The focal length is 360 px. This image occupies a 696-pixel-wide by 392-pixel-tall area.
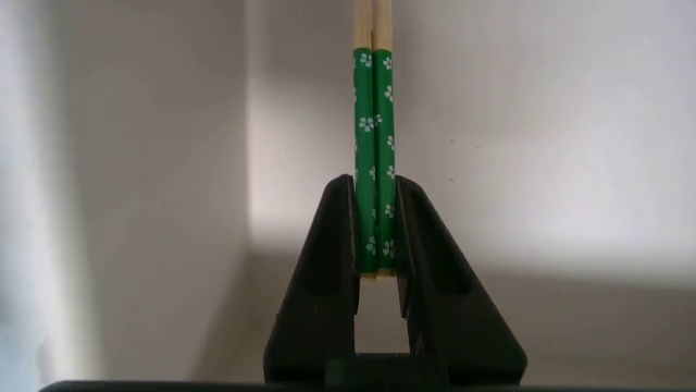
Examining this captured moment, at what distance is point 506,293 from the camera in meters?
0.254

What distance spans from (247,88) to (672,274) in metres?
0.309

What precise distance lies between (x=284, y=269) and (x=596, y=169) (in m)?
0.226

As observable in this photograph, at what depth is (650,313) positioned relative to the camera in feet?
0.802

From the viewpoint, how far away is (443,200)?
0.246m

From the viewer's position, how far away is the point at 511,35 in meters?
0.219

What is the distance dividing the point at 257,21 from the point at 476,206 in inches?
7.34

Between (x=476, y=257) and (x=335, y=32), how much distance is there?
0.587 ft

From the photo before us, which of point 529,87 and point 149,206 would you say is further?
point 529,87

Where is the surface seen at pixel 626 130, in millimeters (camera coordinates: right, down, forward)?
(178, -41, 225)

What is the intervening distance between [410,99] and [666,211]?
0.183 meters

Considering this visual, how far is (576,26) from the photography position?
8.41 inches

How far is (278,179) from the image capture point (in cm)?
25.0

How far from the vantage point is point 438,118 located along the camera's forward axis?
23.4 cm

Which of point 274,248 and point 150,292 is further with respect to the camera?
point 274,248

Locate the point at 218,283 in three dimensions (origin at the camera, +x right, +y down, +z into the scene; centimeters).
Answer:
(-7.8, 5.4, 21.4)

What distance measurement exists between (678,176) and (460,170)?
13.7cm

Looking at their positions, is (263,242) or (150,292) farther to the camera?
(263,242)

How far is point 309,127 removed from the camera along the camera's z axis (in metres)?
0.241

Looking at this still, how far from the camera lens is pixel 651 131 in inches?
8.79

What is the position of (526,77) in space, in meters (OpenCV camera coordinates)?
(0.113, -0.074, 0.224)
